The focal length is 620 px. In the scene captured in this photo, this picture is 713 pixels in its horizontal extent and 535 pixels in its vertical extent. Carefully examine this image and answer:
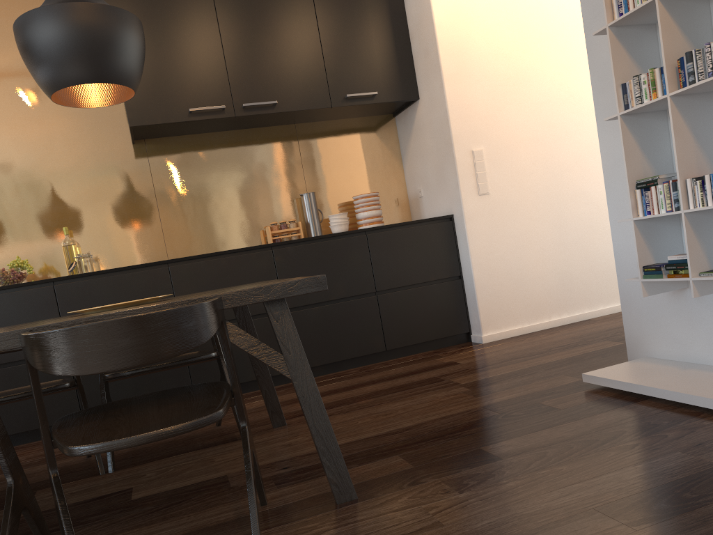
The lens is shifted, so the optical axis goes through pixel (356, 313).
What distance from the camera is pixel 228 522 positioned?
1.84m

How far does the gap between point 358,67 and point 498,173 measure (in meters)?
1.19

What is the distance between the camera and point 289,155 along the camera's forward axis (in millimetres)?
4545

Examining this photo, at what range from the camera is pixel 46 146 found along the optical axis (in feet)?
13.3

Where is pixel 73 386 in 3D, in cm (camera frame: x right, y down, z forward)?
(-122, 31, 265)

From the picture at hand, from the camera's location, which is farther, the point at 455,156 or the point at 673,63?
the point at 455,156

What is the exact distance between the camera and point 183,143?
431cm

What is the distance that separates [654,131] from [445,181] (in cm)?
191

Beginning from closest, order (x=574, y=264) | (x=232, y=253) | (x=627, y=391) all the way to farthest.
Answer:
(x=627, y=391), (x=232, y=253), (x=574, y=264)

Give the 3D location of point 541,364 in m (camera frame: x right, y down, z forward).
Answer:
(0.96, 0.26, 3.21)

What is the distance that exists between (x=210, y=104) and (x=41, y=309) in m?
1.61

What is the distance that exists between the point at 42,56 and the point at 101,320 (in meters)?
0.95

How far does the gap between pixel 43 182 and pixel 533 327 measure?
342 centimetres

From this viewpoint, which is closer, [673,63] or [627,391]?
[673,63]

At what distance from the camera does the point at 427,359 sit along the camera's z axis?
12.9 feet

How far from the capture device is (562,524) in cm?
147

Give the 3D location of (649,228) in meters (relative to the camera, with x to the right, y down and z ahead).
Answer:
(1.14, -0.33, 2.38)

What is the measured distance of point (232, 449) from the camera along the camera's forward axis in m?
2.62

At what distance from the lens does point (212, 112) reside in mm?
3907

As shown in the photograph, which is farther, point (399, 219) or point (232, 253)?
point (399, 219)

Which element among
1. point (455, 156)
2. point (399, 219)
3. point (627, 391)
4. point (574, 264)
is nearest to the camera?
point (627, 391)

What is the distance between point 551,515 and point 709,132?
1493 millimetres

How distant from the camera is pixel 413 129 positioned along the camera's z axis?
4518mm
